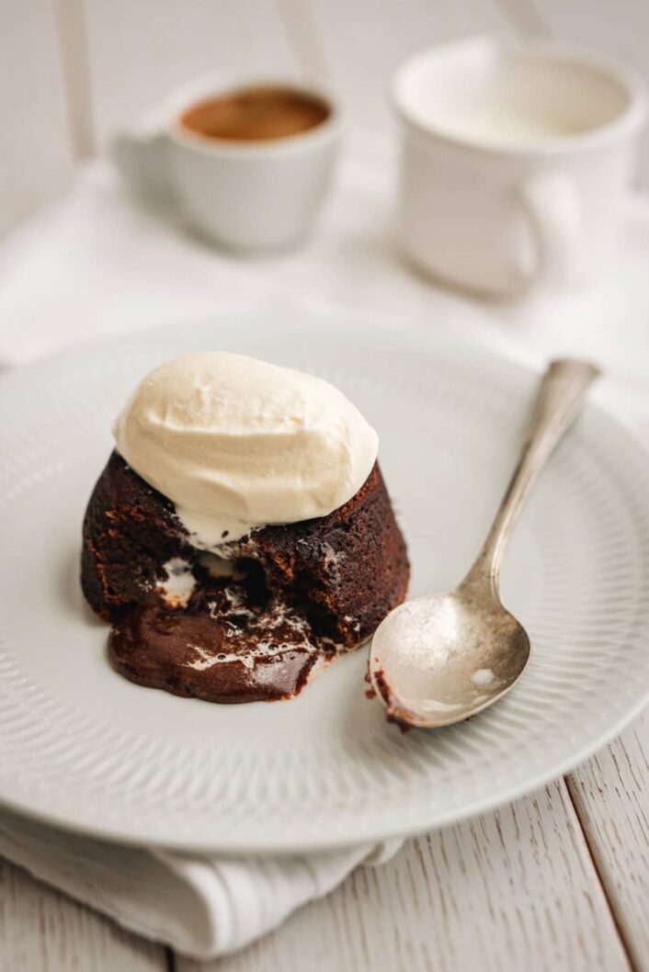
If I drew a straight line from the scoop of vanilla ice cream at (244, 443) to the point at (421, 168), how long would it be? 7.1 inches
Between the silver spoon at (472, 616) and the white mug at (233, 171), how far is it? 8.3 inches
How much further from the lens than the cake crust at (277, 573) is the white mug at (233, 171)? 5.9 inches
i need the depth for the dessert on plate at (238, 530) 14.4 inches
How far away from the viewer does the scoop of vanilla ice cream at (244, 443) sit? 14.0 inches
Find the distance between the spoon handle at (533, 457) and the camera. 16.0 inches
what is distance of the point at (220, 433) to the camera 14.0 inches
